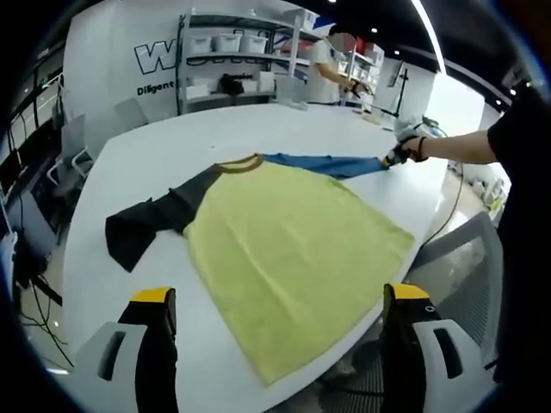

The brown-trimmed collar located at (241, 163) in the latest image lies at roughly 0.45 metres from the camera.
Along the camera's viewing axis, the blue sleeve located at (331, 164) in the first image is 0.50 metres out.
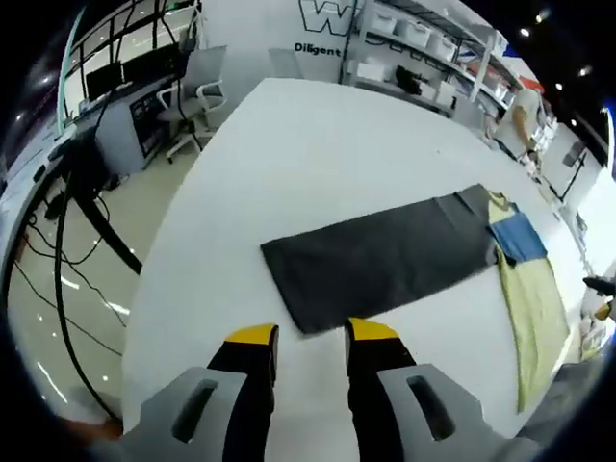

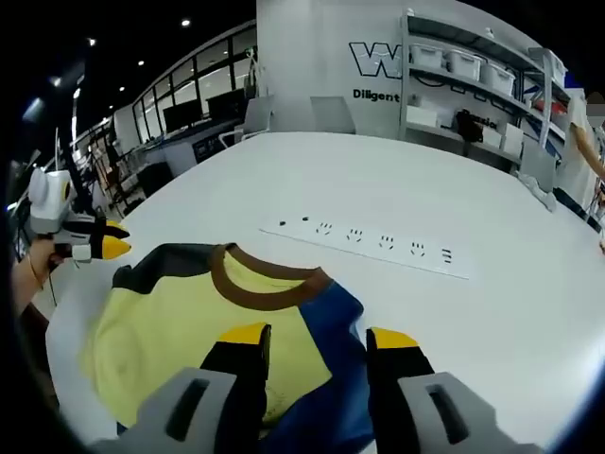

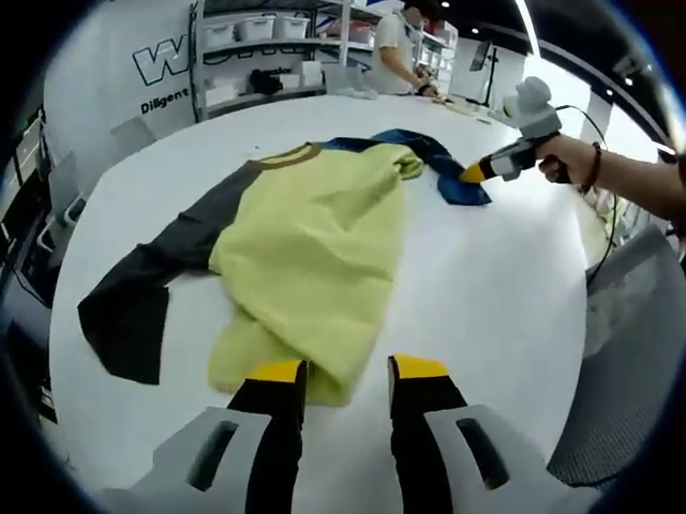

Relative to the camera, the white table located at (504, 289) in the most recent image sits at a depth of 0.18 metres.
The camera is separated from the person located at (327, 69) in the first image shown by 1.15 metres.
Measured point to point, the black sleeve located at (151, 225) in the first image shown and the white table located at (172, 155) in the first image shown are 0.30 metres apart.
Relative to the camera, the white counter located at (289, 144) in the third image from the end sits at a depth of 0.30 metres.
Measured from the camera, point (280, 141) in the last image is 0.41 metres away.
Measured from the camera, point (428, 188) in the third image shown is 0.35 metres away.
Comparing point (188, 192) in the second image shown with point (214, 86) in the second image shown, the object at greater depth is point (214, 86) in the second image shown.
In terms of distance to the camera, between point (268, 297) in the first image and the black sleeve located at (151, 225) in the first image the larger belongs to the black sleeve located at (151, 225) in the first image.
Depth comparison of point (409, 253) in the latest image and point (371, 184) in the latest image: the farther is point (371, 184) in the latest image.
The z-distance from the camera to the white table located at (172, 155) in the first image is 0.48 metres.
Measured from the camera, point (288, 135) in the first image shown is 0.66 metres away.
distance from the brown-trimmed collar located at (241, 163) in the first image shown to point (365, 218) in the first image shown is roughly 0.32 metres
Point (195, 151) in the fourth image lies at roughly 0.40 metres from the camera.
